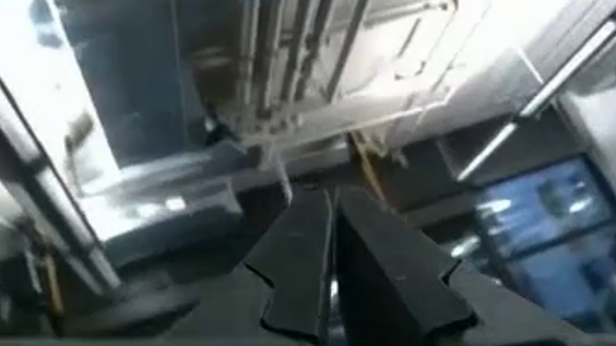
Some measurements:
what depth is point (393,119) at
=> roughly 424 cm
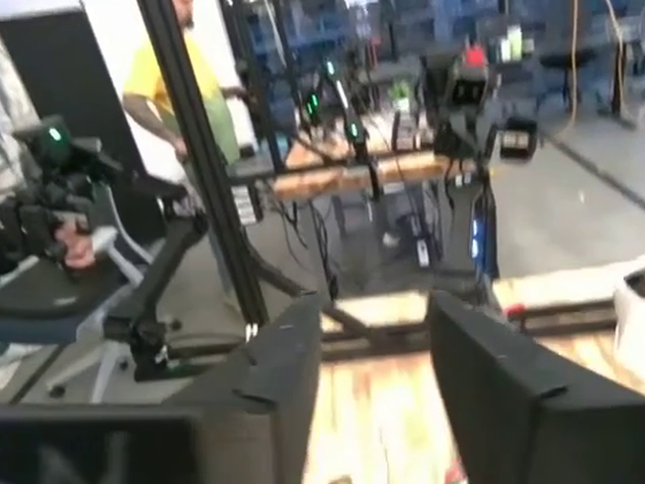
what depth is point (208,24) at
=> roughly 320 cm
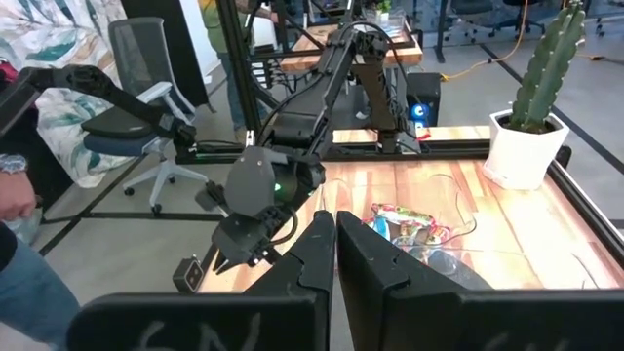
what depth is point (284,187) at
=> roughly 37 cm
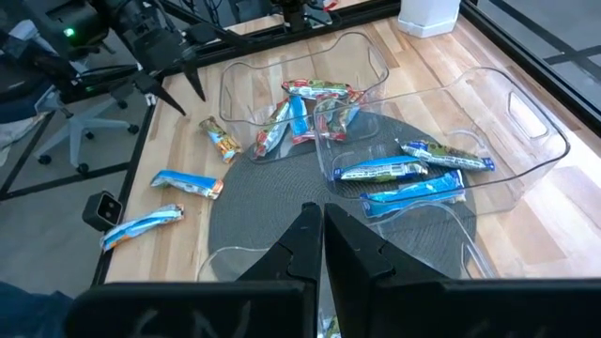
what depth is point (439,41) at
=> roughly 64 cm
